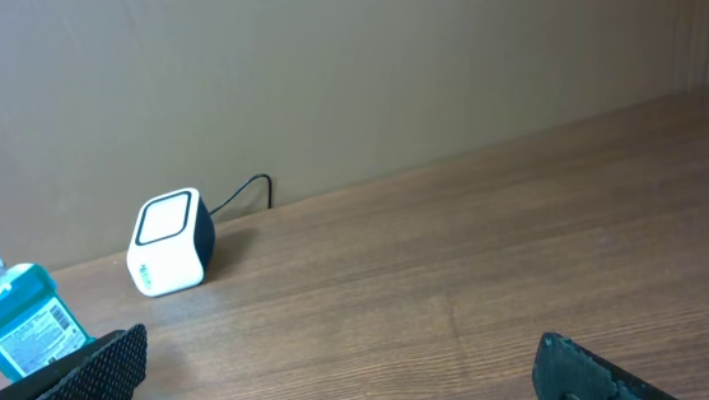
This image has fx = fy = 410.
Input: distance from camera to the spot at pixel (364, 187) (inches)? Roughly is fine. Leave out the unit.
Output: 24
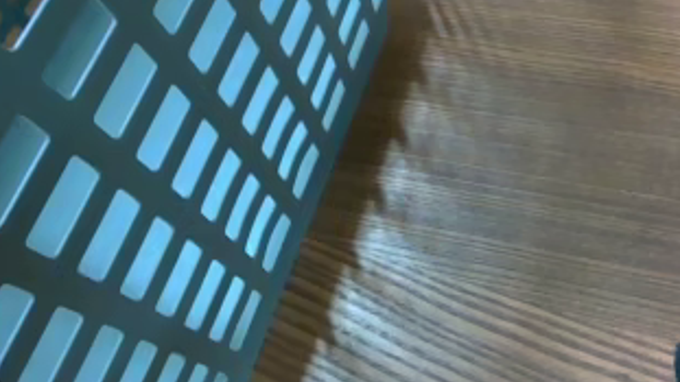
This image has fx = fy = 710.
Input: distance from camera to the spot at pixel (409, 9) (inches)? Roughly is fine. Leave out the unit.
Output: 17
